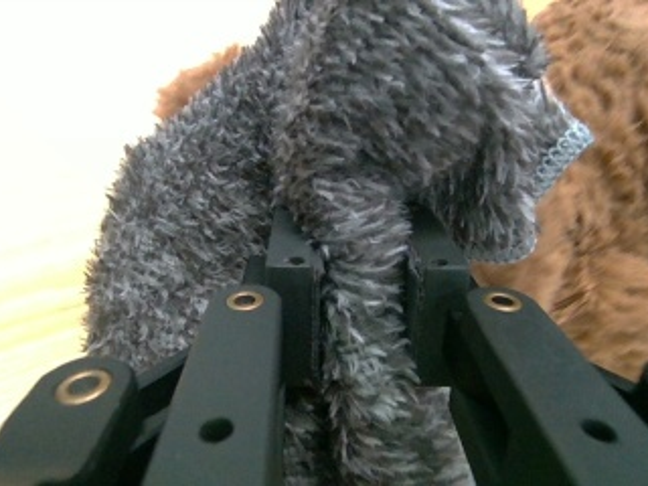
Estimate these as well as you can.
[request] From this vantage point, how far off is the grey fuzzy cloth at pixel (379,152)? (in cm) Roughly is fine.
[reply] 9 cm
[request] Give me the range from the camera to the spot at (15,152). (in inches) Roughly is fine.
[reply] 9 in
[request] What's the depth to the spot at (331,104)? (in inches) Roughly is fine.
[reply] 4 in
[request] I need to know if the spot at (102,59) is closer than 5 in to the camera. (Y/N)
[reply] N
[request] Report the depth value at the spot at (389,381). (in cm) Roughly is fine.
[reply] 9 cm
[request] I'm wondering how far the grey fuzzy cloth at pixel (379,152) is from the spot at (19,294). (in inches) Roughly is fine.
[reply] 7 in
